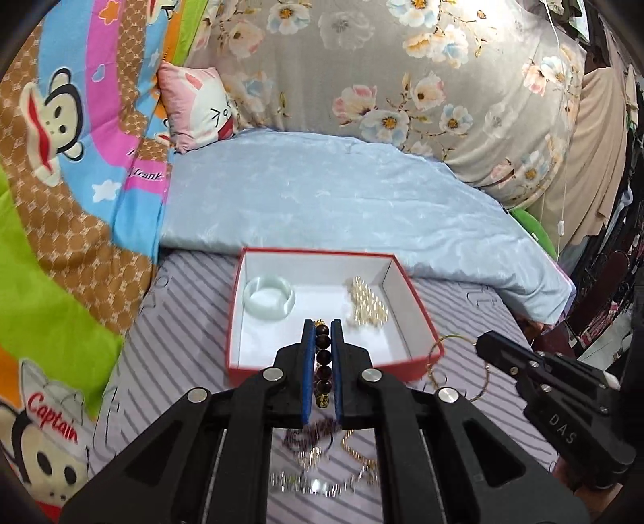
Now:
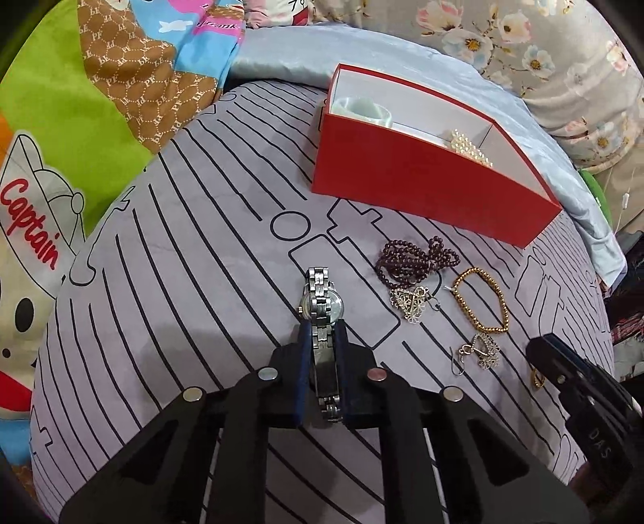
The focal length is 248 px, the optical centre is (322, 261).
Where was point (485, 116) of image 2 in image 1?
[383, 255]
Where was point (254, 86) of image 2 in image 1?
[182, 262]
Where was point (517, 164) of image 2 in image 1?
[411, 307]
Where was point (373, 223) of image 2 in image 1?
hidden
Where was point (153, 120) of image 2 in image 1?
[108, 300]
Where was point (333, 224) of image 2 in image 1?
hidden
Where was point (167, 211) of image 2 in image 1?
[148, 415]
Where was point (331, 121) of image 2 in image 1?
[231, 369]
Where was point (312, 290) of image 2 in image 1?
hidden
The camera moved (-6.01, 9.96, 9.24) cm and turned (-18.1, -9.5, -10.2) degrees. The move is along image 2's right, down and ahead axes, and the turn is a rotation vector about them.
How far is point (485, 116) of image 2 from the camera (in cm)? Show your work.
Same point in image 1: (383, 255)
Lens distortion: too large to triangulate
Depth by eye ≈ 24.1 cm
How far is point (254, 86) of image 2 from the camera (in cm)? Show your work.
Same point in image 1: (182, 262)
Lens distortion: too large to triangulate
Depth by eye ≈ 28.2 cm
